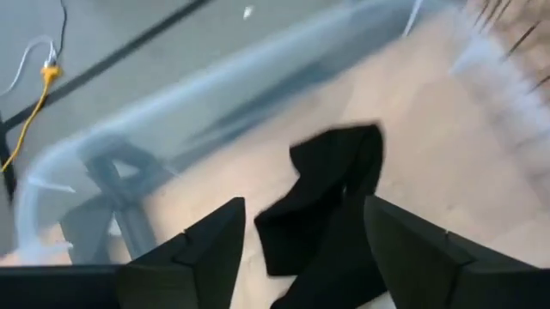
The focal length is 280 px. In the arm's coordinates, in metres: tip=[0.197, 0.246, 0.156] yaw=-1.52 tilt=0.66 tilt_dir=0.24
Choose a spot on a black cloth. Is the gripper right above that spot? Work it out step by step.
Black cloth: pixel (331, 185)
Spot straight below the gripper: (313, 227)
Gap right in the picture ≈ 0.019 m
Gap up in the picture ≈ 0.038 m
Picture right, in the arm's axes = (cos(yaw), sin(yaw)) = (cos(-1.52), sin(-1.52)) = (0.051, -0.999)
Picture up, in the arm's axes = (-sin(yaw), cos(yaw)) = (0.999, 0.051)
Move = gap right · picture right + gap up · picture up = 0.019 · (0.051, -0.999) + 0.038 · (0.999, 0.051) = (0.039, -0.017) m
Goal = tip + move = (0.197, 0.246) + (0.039, -0.017) = (0.236, 0.229) m
Distance to move = √(0.039² + (-0.017)²) = 0.043 m
Lined up (within 0.02 m)? 0.043 ≥ 0.02, so no
